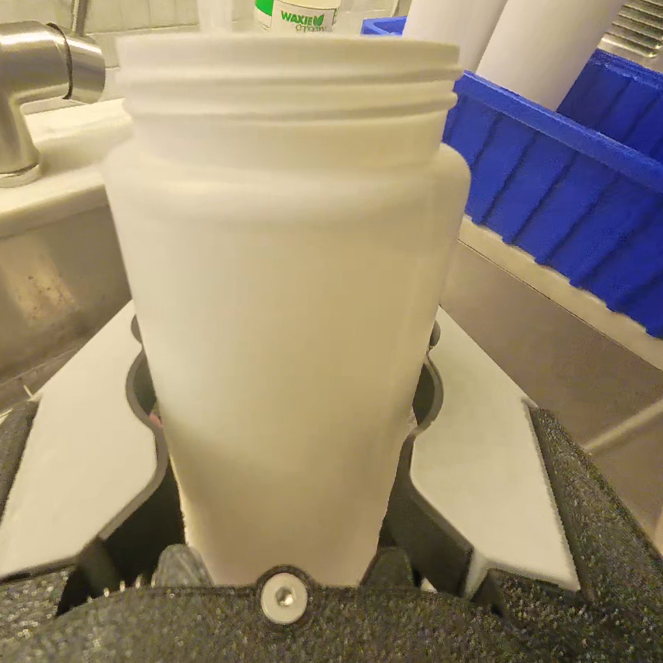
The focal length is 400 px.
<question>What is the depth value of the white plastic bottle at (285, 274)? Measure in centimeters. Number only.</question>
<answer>6.0</answer>
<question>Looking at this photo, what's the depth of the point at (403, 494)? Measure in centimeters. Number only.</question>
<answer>7.2</answer>
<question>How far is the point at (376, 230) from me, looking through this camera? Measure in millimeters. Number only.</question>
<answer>61</answer>
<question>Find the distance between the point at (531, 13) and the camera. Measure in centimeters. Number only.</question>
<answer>30.2</answer>
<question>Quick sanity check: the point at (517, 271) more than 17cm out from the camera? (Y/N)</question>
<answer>Y</answer>
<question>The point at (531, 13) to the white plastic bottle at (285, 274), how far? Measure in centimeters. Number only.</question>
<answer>35.2</answer>
